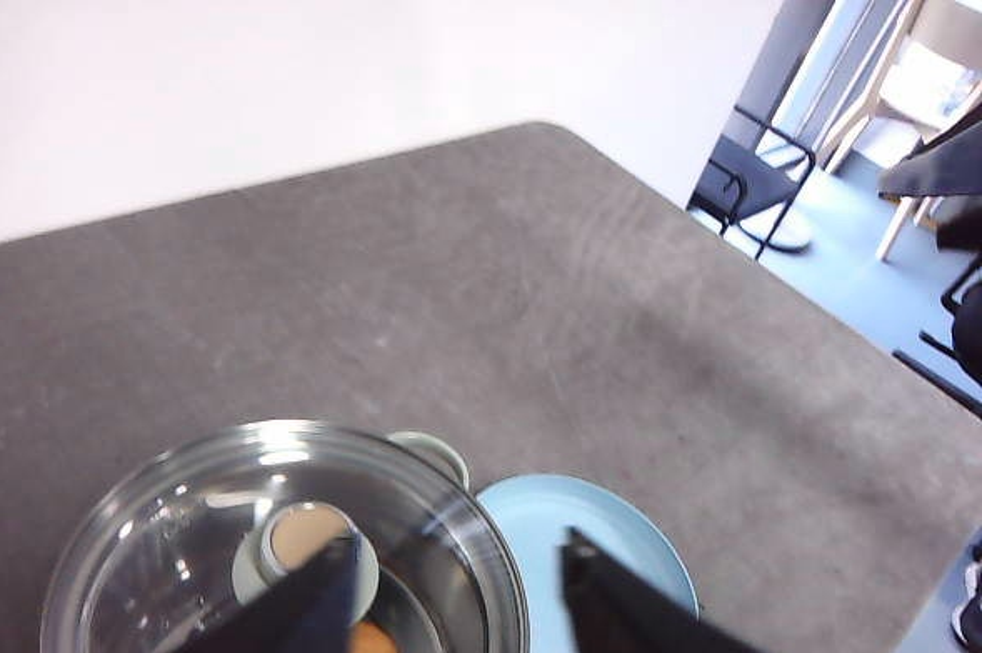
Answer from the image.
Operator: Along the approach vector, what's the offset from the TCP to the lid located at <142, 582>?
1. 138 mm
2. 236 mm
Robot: 2.
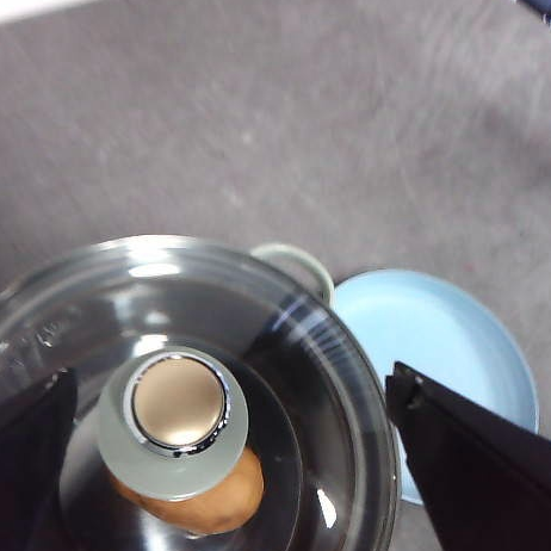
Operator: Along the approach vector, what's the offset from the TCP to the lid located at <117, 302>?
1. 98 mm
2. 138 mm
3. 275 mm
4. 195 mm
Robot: 4.
